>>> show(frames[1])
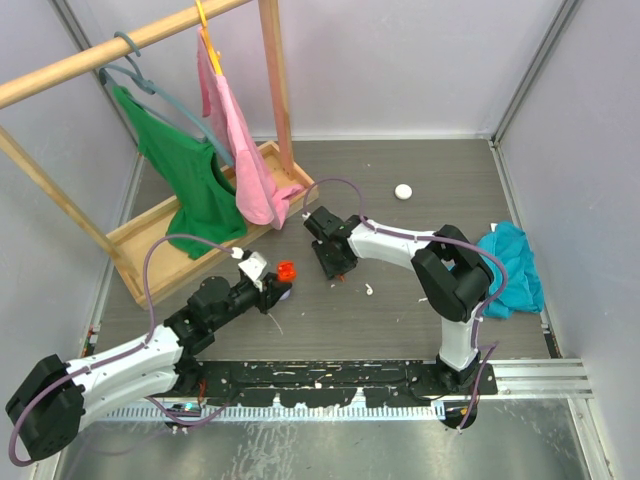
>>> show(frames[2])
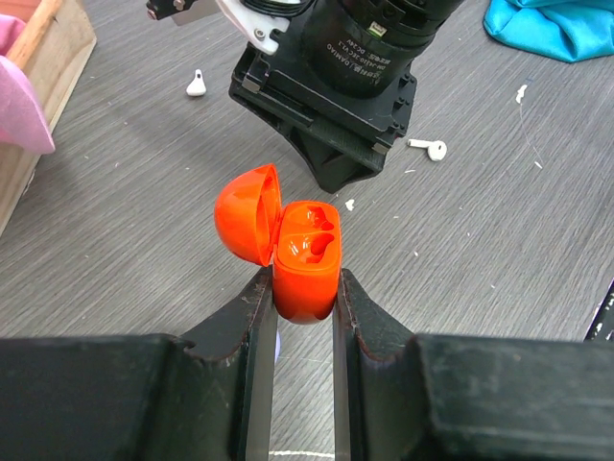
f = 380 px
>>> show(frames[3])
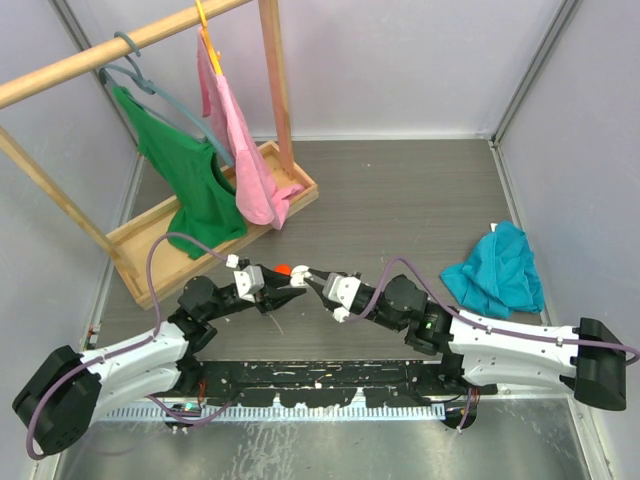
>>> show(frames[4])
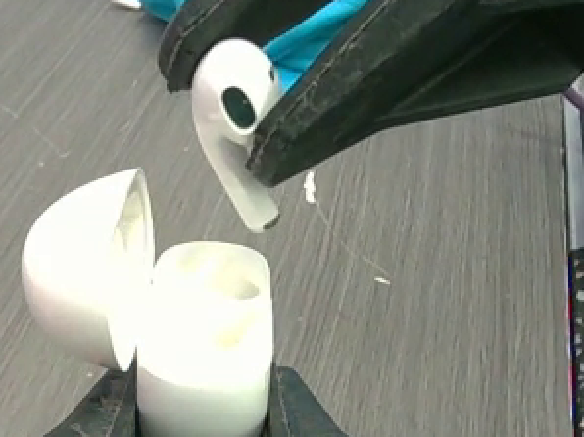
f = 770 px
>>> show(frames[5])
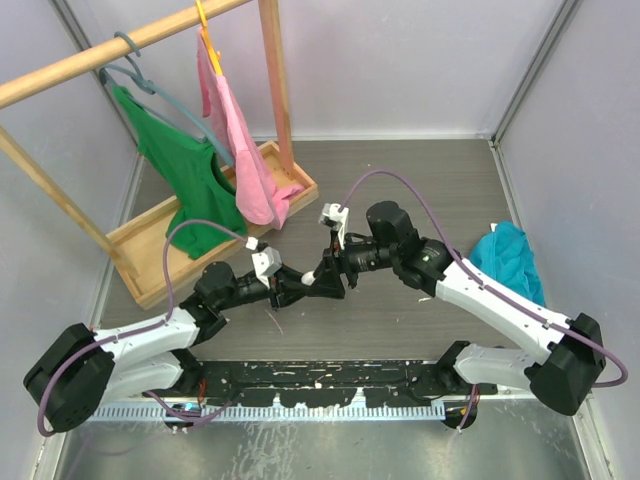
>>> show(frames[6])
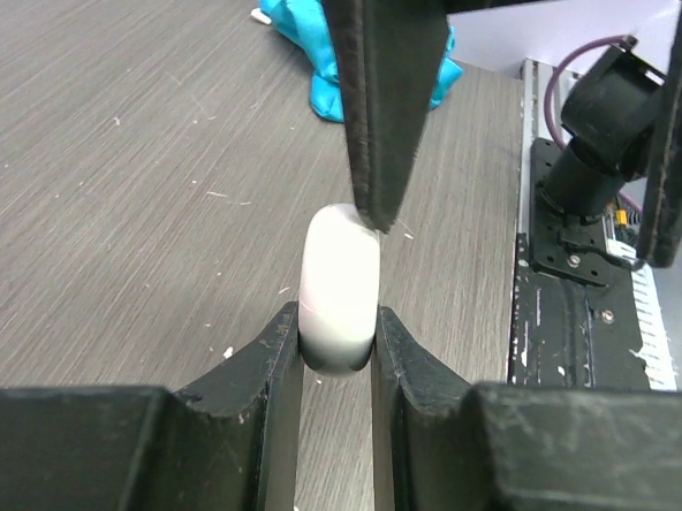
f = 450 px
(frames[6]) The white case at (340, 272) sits 11.3 cm from the camera.
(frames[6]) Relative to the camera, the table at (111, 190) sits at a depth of 37.5 cm.
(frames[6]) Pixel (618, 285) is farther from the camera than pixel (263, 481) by 32.4 cm.
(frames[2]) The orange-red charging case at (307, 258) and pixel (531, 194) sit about 28.6 cm from each other.
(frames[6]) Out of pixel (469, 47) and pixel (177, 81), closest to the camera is pixel (177, 81).
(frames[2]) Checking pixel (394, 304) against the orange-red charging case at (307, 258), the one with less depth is the orange-red charging case at (307, 258).
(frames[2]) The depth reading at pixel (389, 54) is 17.2 cm.
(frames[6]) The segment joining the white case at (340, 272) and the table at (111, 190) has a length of 32.9 cm.
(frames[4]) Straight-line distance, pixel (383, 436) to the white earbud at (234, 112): 26.5 cm.
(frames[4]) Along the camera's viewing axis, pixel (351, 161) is 50.8 cm out.
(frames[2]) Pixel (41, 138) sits 20.4 cm from the camera.
